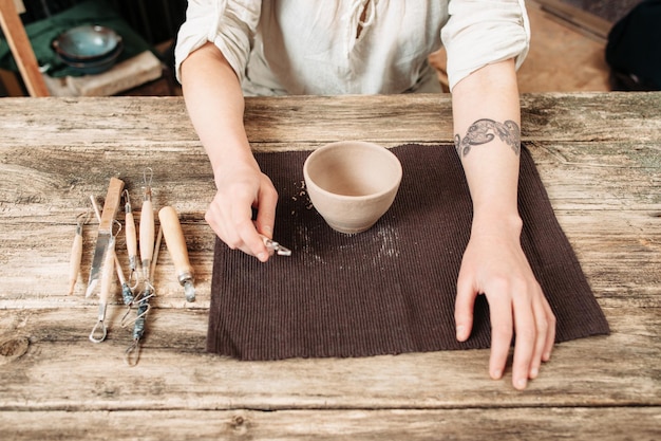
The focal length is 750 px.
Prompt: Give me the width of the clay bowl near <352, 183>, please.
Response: 11.2 centimeters

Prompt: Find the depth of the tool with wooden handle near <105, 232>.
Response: 88.1 centimeters

